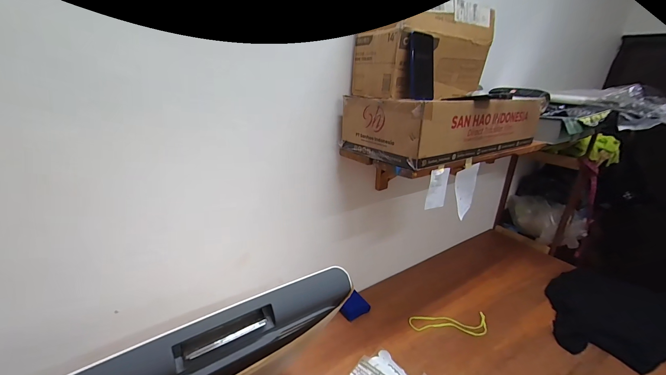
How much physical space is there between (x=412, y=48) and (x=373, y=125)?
20.0 cm

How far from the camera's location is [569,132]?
100.1cm

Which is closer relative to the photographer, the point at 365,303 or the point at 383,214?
the point at 365,303

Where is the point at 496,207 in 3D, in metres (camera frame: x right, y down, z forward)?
(0.978, 0.120, 1.677)

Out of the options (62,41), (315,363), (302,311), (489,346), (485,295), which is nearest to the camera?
(302,311)

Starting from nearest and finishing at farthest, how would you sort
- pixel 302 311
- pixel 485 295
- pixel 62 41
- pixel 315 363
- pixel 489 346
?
pixel 302 311
pixel 62 41
pixel 315 363
pixel 489 346
pixel 485 295

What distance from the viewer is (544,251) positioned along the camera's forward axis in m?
1.56

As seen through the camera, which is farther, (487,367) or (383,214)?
(383,214)

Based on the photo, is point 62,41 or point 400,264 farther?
point 400,264

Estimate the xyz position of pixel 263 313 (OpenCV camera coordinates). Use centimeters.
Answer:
(-10.5, 19.1, 42.5)

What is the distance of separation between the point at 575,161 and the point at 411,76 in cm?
122.0

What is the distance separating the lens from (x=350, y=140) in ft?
2.70

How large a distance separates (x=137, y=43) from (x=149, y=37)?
3.3 cm

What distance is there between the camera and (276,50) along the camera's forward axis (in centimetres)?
76.6

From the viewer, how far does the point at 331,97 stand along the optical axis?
85.0 centimetres

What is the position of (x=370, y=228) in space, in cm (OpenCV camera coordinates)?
(16.0, 17.7, 119.9)

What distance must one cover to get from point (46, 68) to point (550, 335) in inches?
65.83

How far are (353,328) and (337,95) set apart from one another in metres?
0.81

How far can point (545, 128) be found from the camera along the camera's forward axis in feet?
3.45

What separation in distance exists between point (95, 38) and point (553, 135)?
1.37 metres

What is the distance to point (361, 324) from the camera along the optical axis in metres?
1.04

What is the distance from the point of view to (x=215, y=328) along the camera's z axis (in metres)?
0.38

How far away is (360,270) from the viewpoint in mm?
1197
